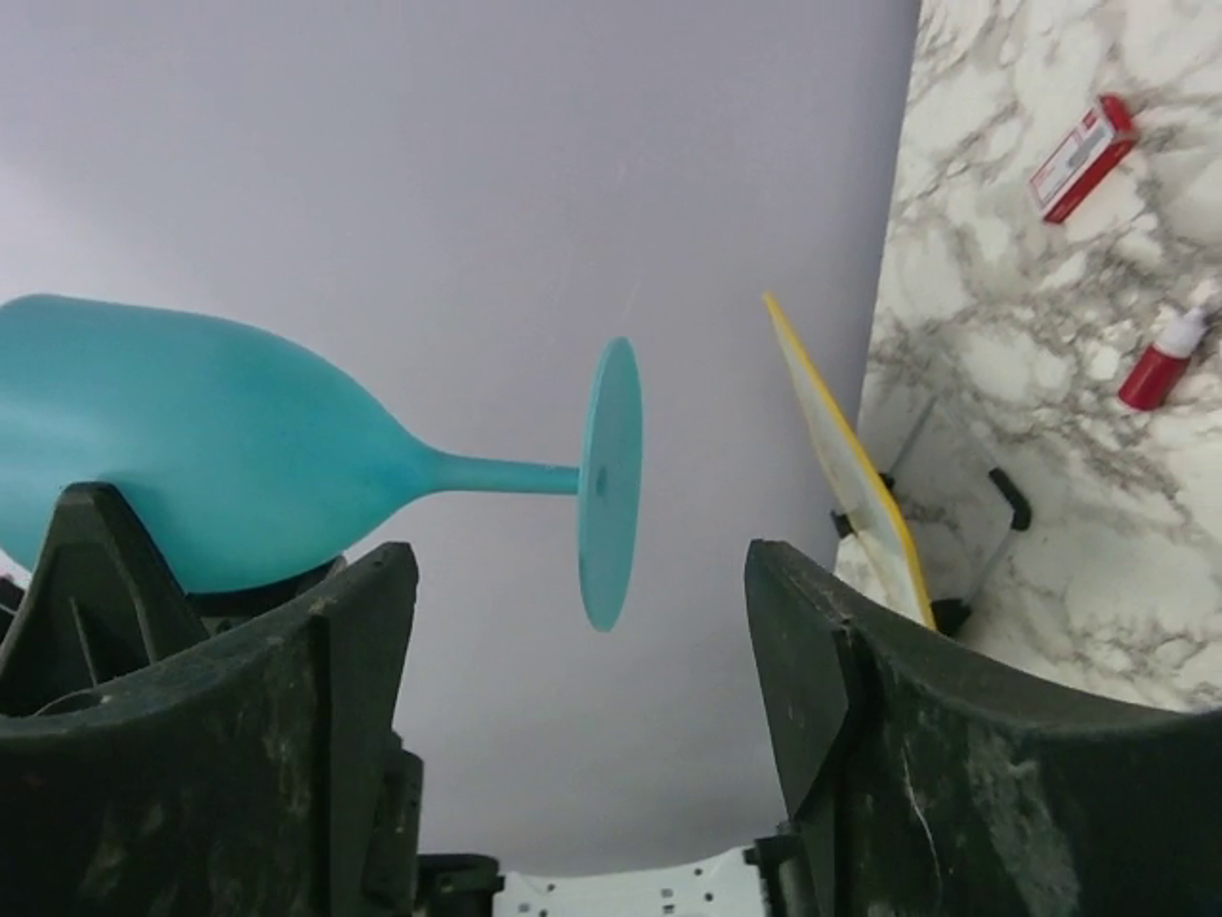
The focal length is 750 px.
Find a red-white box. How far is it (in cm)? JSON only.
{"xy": [1100, 138], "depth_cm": 44.3}
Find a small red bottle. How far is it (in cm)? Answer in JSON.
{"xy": [1159, 367], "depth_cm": 39.2}
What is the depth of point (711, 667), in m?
0.81
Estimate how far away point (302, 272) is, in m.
0.68
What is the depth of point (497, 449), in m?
0.74
